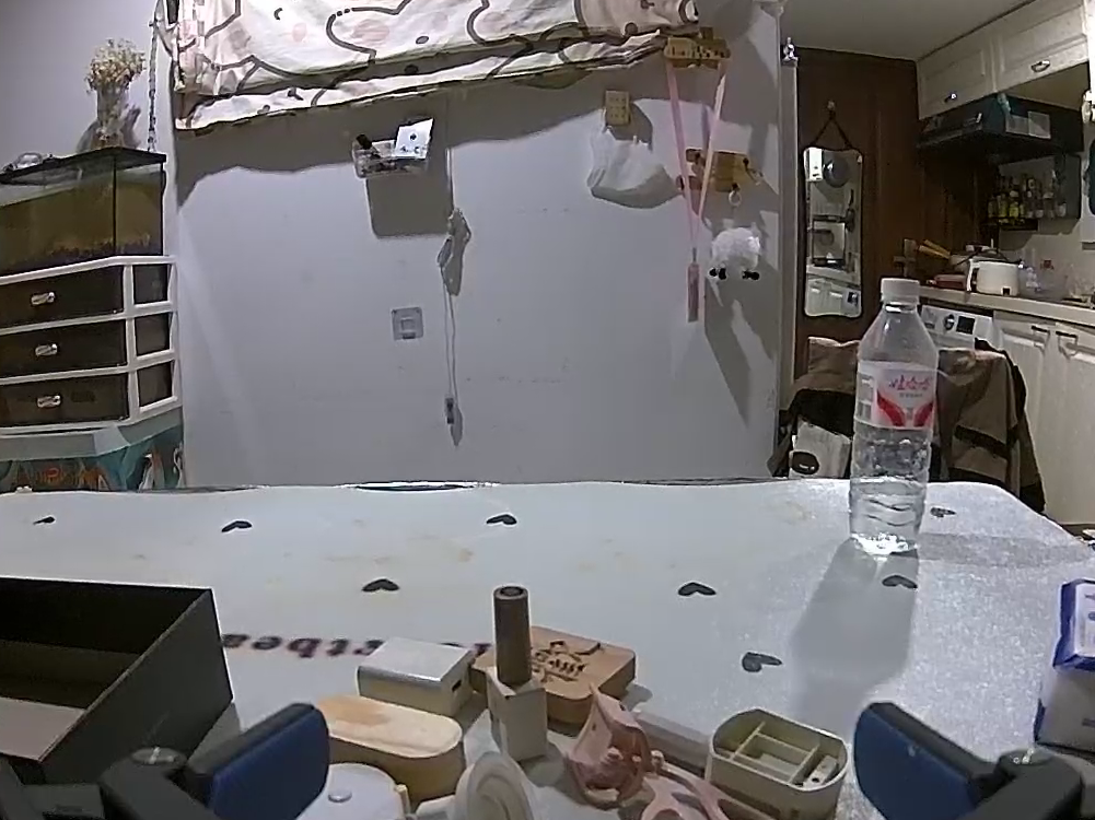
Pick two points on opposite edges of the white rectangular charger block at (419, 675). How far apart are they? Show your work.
Physical span ≈ 6.0 cm
Endpoints: (358, 664), (467, 684)
Span in pixels = √((467 − 358)² + (684 − 664)²) = 111 px
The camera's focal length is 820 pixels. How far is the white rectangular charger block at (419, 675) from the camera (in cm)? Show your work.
Depth = focal length × physical span ÷ span in pixels = 820 × 6.0 ÷ 111 = 44.3 cm
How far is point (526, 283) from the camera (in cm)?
136.6
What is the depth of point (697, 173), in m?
1.289
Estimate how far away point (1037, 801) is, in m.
0.075
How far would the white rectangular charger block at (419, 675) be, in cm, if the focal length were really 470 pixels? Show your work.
Depth = focal length × physical span ÷ span in pixels = 470 × 6.0 ÷ 111 = 25.4 cm
